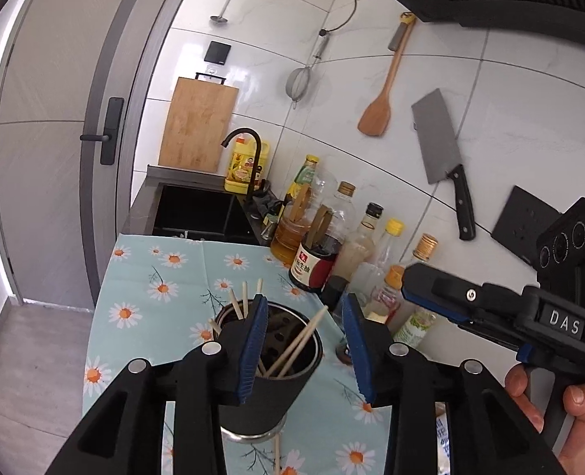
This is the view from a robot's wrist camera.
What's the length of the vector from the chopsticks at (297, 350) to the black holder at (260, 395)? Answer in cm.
6.5 cm

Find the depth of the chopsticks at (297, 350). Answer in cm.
24.3 cm

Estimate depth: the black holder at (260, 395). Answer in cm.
19.2 cm

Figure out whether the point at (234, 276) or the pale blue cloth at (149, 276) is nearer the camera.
the pale blue cloth at (149, 276)

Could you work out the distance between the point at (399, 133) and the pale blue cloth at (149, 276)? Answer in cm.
60.2 cm

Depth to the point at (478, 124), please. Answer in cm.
31.5 cm

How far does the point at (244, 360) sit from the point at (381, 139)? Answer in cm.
56.9 cm

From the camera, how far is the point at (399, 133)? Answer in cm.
48.3 cm

